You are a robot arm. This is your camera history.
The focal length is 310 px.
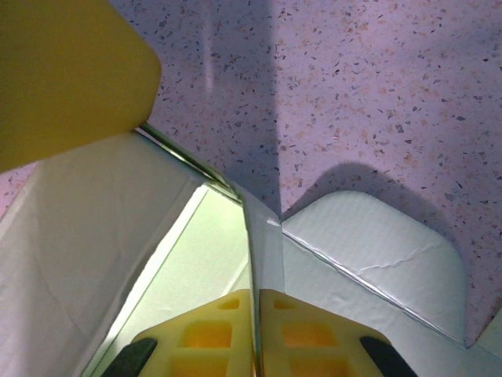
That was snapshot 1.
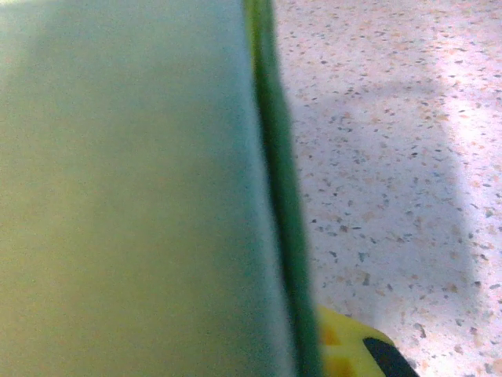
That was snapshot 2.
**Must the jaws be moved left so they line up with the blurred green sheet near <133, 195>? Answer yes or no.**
yes

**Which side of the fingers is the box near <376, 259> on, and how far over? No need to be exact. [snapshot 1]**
Around 58 millimeters right.

